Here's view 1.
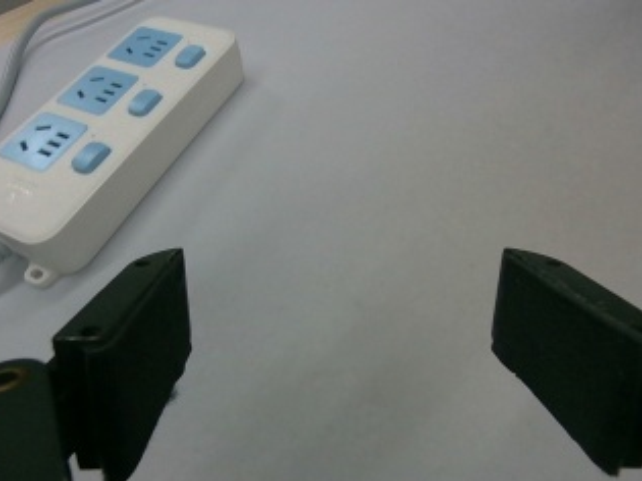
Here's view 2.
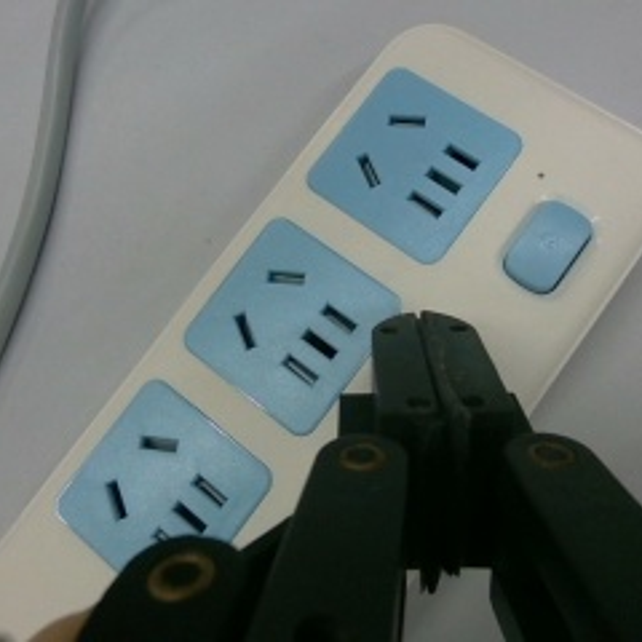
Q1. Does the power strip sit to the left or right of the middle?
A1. right

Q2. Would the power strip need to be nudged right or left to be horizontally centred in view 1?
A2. right

